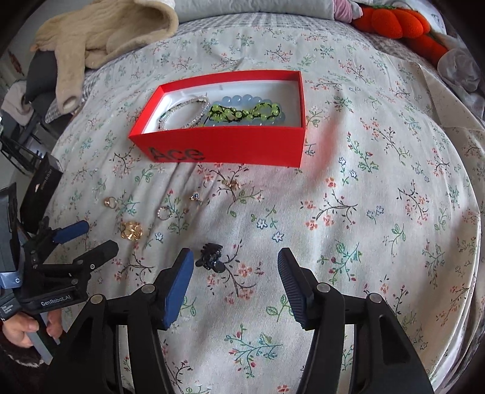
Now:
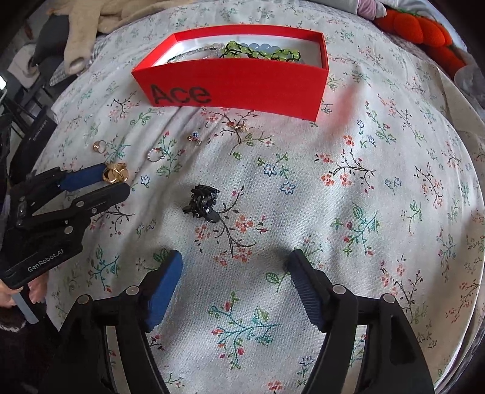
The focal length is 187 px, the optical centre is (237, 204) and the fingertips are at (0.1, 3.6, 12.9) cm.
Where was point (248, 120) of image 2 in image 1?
[240, 176]
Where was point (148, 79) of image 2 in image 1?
[145, 142]
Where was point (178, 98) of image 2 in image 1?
[175, 156]
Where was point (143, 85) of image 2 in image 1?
[141, 146]
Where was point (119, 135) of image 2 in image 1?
[127, 191]
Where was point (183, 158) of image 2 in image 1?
[188, 216]
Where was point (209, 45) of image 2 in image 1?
[195, 97]
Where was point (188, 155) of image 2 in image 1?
[193, 214]
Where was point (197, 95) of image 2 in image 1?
[191, 155]
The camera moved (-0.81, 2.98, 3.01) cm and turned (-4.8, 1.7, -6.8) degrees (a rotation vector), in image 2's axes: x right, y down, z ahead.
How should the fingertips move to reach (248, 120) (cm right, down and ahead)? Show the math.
Same point in image 1: (240, 176)
Lens distortion: too large to triangulate
Depth by eye ≈ 15.0 cm
Right of the camera ≈ 1.0 cm
Down from the camera ≈ -7.3 cm
Offset = (right, down, depth) - fingertips = (1.0, -7.3, 15.0) - (0.1, 3.6, 12.9) = (0.9, -10.9, 2.1) cm
Between the fingers? no
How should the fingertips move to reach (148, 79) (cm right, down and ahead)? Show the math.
Same point in image 1: (145, 142)
Lens distortion: too large to triangulate
Depth by eye ≈ 13.7 cm
Right of the camera ≈ -8.6 cm
Down from the camera ≈ -12.3 cm
Offset = (right, down, depth) - fingertips = (-8.6, -12.3, 13.7) - (0.1, 3.6, 12.9) = (-8.7, -15.9, 0.8) cm
Between the fingers? no
